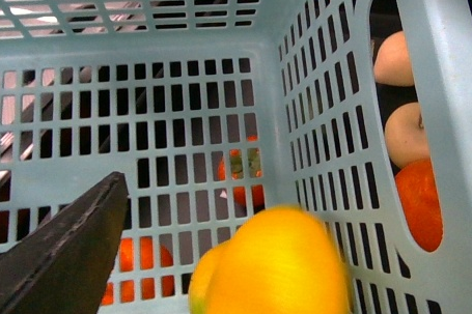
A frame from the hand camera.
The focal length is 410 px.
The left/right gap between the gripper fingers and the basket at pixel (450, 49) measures 5 centimeters right.
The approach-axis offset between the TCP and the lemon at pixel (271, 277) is 5 centimeters.
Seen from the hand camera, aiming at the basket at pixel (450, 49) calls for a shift up.
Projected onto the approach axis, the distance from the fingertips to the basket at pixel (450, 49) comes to 5 centimeters.
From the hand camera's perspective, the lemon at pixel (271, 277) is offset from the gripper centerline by 10 centimeters down.
